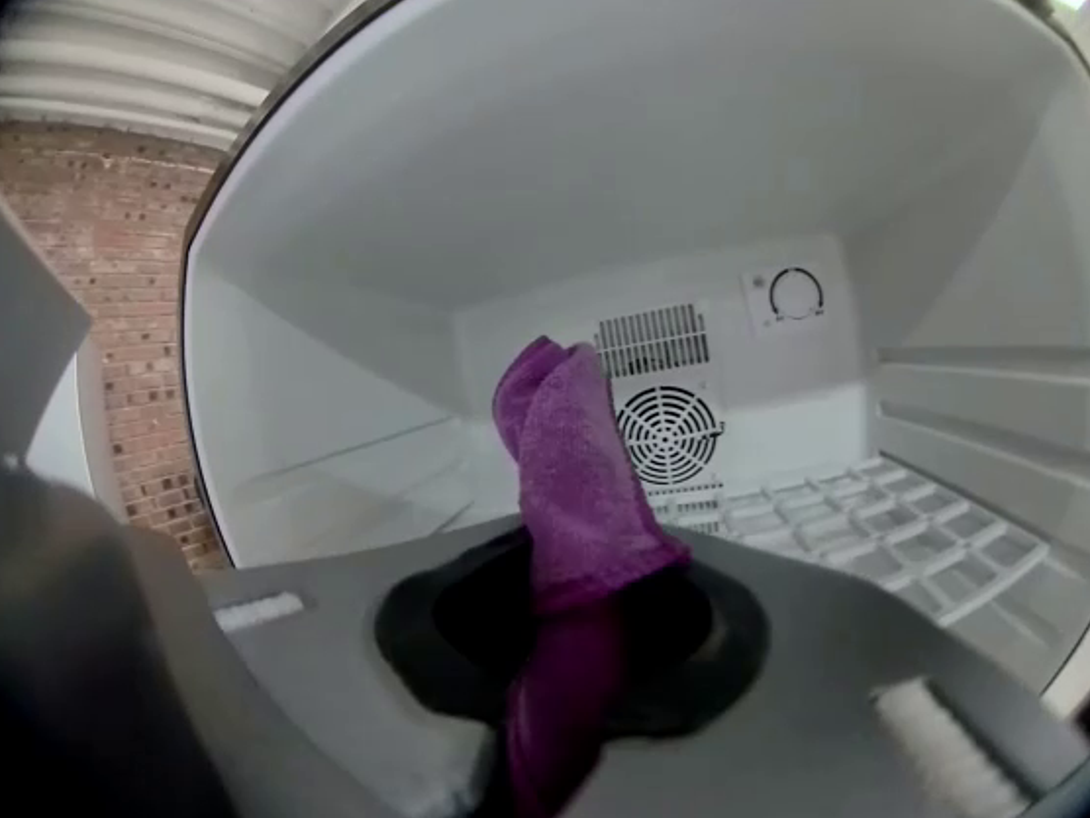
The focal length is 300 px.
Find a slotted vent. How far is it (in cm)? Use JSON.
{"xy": [661, 338], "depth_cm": 21.4}
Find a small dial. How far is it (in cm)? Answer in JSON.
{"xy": [792, 293], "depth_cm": 18.7}
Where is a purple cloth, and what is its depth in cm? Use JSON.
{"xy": [589, 516], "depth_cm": 8.0}
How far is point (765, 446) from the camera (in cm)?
19.8
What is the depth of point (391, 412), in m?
0.18
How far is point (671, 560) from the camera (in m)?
0.07
